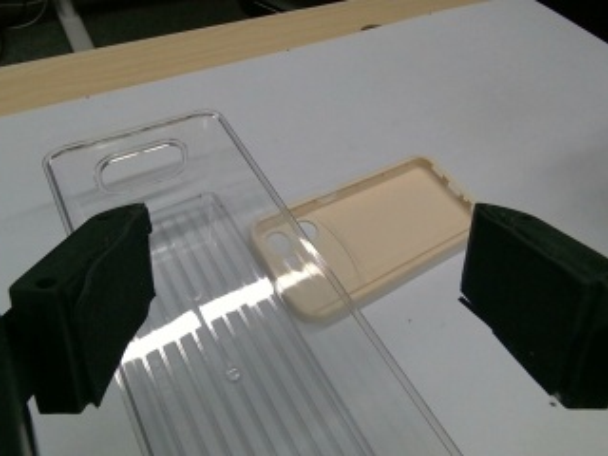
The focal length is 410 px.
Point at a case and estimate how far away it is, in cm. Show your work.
Pixel: (251, 380)
Edge pixels: (124, 395), (320, 257)
Size in pixels = sqrt((320 - 124)**2 + (395 - 257)**2) = 240 px
Actual size ~ 14.3 cm
Distance from the camera = focal length * actual size / size in pixels = 410 * 14.3 / 240 = 24.4 cm
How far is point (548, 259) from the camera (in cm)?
7.6
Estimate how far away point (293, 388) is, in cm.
23.0
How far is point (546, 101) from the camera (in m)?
0.424
